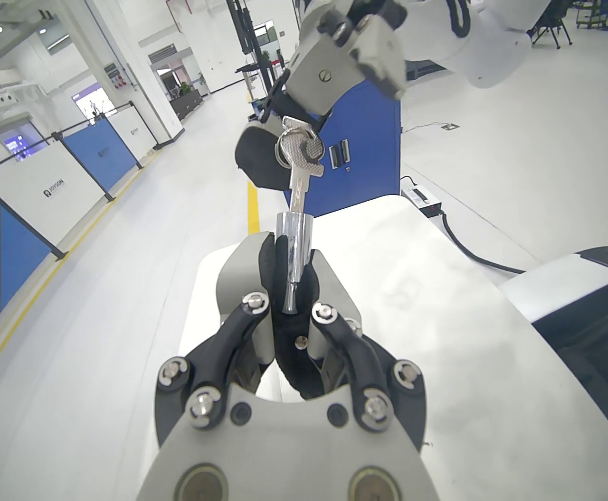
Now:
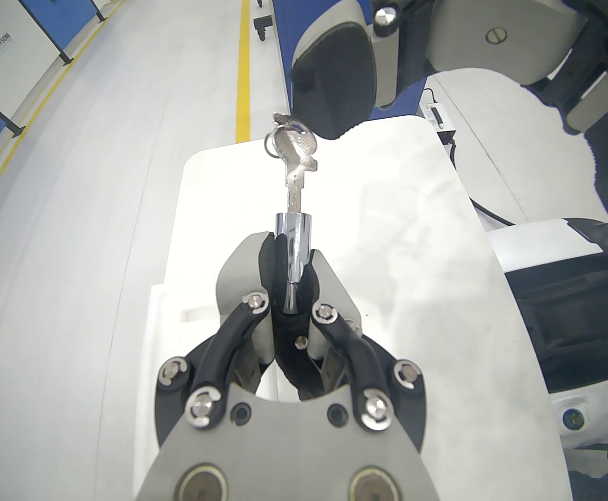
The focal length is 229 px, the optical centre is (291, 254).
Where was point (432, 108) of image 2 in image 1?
[414, 189]
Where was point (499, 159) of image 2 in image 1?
[492, 217]
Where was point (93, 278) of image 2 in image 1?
[110, 389]
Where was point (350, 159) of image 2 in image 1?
[341, 237]
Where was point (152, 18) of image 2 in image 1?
[180, 164]
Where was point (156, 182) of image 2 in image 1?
[178, 288]
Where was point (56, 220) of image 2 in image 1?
[83, 333]
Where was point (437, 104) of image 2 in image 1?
[417, 186]
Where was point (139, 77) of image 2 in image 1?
[169, 206]
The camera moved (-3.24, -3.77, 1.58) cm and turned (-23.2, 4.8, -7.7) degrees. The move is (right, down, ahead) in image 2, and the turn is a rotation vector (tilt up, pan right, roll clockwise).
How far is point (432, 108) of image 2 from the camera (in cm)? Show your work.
Match in image 1: (414, 189)
Lens distortion: too large to triangulate
Depth ≈ 126.0 cm
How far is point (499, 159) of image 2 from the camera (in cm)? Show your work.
Match in image 1: (492, 217)
Lens distortion: too large to triangulate
Depth ≈ 114.2 cm
